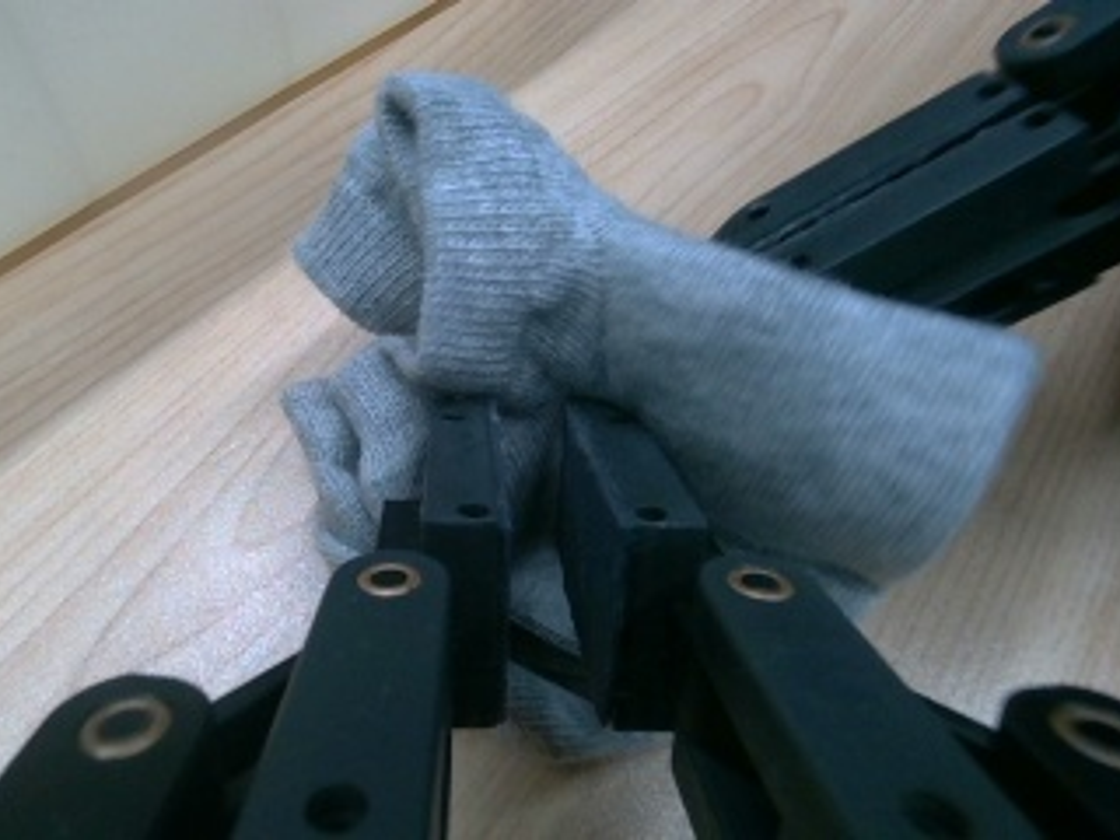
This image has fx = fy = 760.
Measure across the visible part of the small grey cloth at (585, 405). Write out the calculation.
Actual size ≈ 7.9 cm
Edge pixels: (304, 272), (921, 564)
Apparent size = √((921 - 304)² + (564 - 272)²) = 683 px
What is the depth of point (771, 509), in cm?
7.9
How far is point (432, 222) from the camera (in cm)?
8.5
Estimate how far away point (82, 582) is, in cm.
11.7
